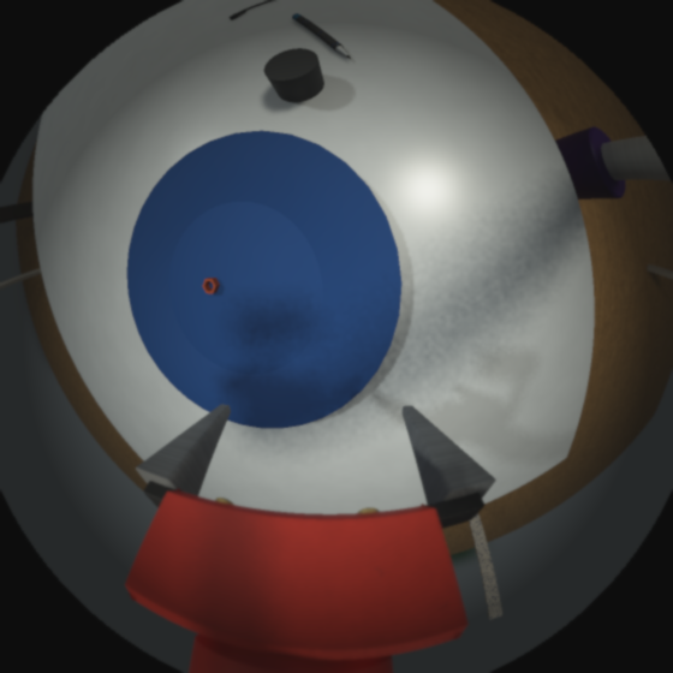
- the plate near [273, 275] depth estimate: 17.0 centimetres
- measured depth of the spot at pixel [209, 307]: 18.4 centimetres
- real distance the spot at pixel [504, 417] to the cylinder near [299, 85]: 37.6 centimetres
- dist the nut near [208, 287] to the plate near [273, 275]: 6.2 centimetres
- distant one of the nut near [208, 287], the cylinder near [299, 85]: the nut
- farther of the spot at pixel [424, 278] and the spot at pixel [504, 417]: the spot at pixel [504, 417]
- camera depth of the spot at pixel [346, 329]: 17.5 centimetres
